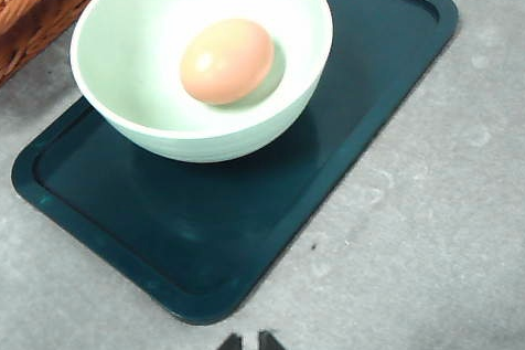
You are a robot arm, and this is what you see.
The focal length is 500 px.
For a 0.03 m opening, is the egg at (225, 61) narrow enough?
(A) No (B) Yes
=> A
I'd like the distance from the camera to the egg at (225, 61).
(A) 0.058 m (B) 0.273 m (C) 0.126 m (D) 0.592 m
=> B
